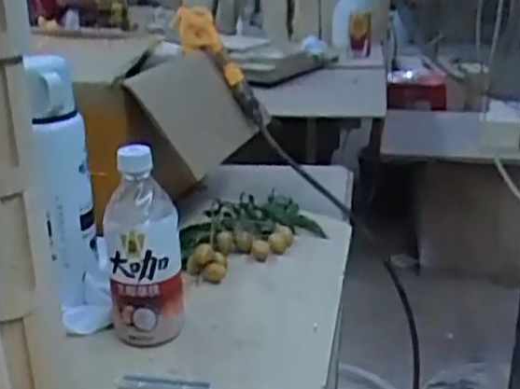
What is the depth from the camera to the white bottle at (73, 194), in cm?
69.9
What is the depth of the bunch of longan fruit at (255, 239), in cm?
88.1
